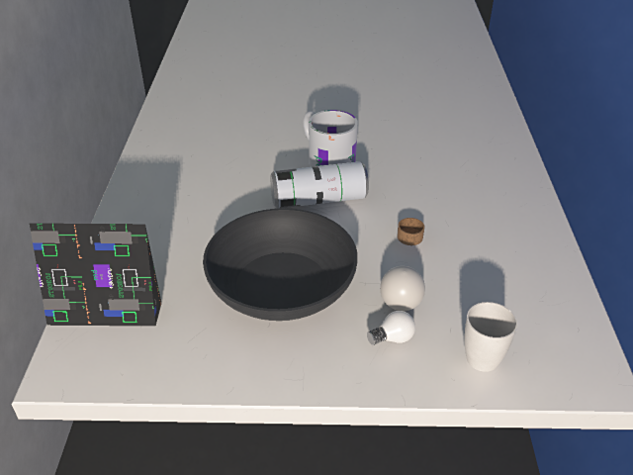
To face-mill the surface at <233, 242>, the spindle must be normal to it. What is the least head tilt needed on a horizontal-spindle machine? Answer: About 36 degrees.
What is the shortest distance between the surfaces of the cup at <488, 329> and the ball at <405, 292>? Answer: About 0.07 m.
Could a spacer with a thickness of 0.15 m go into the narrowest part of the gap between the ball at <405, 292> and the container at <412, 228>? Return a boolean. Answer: False
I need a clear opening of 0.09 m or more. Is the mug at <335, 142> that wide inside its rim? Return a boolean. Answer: False
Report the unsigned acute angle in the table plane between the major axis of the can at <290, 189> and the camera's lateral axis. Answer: About 11 degrees.
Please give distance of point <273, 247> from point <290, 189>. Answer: About 0.09 m.
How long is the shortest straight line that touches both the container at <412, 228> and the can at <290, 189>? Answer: About 0.07 m.
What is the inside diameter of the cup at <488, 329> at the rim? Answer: About 0.05 m.
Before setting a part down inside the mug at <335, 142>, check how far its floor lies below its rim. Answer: About 0.08 m.
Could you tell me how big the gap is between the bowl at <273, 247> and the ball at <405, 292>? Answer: About 0.03 m.
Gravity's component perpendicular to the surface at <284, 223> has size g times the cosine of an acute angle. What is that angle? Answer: About 61 degrees.
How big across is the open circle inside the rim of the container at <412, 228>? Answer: About 0.03 m.
